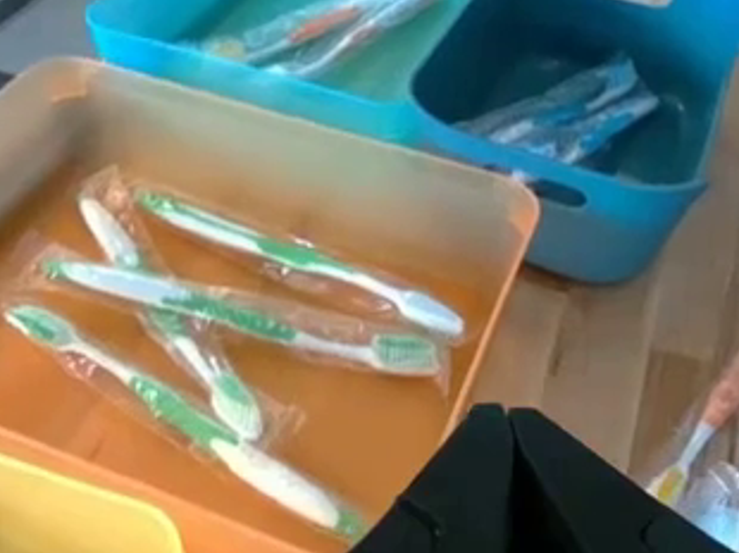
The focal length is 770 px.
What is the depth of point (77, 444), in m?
0.31
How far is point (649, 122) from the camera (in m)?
0.46
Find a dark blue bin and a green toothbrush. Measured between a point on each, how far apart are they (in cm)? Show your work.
Dark blue bin: pixel (580, 1), depth ~ 47.2 cm
Green toothbrush: pixel (399, 351), depth ~ 34.0 cm
Difference across the image ~ 23.4 cm
Depth difference = 47.2 - 34.0 = 13.2 cm
Distance = sqrt(difference across the image**2 + depth difference**2) = sqrt(23.4**2 + 13.2**2) = 26.9 cm
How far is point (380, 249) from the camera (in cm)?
38.5
